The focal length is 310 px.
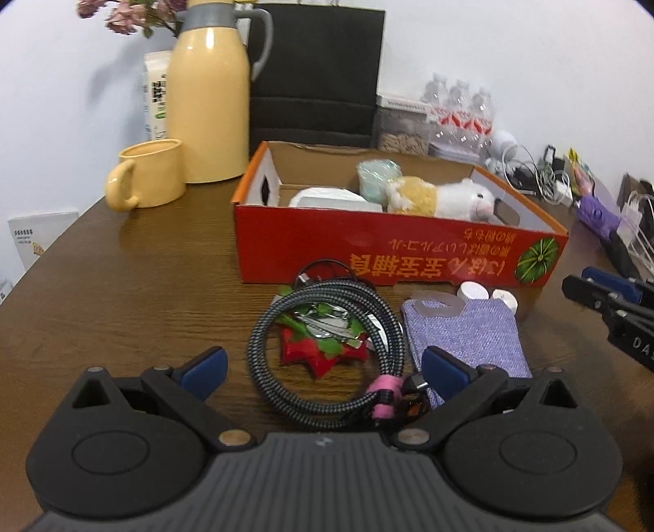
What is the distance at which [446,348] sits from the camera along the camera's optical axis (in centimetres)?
20.1

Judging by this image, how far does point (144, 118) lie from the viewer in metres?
0.575

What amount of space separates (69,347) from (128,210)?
228 millimetres

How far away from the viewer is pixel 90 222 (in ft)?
1.064

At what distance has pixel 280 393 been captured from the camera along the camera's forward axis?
0.155m

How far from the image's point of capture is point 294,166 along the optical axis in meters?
0.412

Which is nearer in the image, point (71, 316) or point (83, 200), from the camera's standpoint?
point (71, 316)

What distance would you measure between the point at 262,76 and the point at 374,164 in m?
0.306

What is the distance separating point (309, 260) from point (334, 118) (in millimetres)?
408

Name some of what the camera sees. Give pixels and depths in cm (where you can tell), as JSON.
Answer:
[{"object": "yellow thermos jug", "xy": [208, 98], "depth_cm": 36.5}, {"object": "box", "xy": [392, 249], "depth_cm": 23.6}, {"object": "plush animal", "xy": [442, 199], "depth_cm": 29.9}, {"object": "purple knit cloth", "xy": [466, 332], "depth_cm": 21.2}, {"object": "coiled braided cable", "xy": [259, 355]}]

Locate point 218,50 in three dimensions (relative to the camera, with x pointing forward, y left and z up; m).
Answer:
(0.334, 0.154, 0.322)

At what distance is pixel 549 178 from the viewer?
0.643 metres

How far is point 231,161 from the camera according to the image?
44.0cm

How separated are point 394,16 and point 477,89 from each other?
0.269 metres

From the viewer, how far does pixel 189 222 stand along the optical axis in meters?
0.334

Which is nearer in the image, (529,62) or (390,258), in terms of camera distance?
(390,258)

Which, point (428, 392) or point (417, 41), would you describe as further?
point (417, 41)

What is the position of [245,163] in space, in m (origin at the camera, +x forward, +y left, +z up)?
(0.470, 0.132, 0.182)
